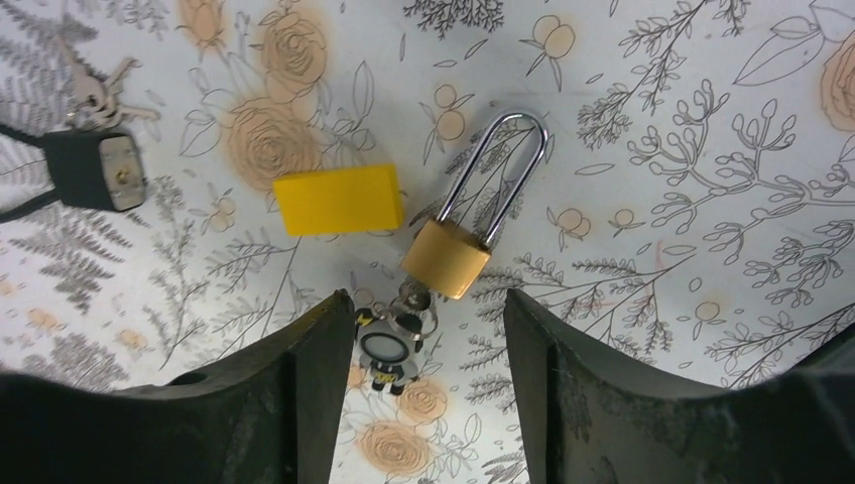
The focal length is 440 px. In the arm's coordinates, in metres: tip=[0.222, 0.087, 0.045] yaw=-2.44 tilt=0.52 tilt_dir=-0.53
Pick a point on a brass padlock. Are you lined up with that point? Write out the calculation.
Brass padlock: pixel (447, 257)
Going straight down, the gripper lands at: (442, 268)
Error right in the picture: about 0.002 m
Error up in the picture: about 0.005 m
Picture right, in the arm's axes = (cos(yaw), sin(yaw)) = (cos(-2.44), sin(-2.44)) = (-0.764, -0.645)
Picture up, in the arm's axes = (-sin(yaw), cos(yaw)) = (0.645, -0.764)
Move = error right * picture right + error up * picture up = 0.002 * (-0.764, -0.645) + 0.005 * (0.645, -0.764) = (0.002, -0.005) m
Target = tip + move = (0.222, 0.087) + (0.002, -0.005) = (0.224, 0.082) m
Length of the move = sqrt(0.002^2 + (-0.005)^2) = 0.005 m
Lined up (within 0.02 m)? 0.005 < 0.02, so yes
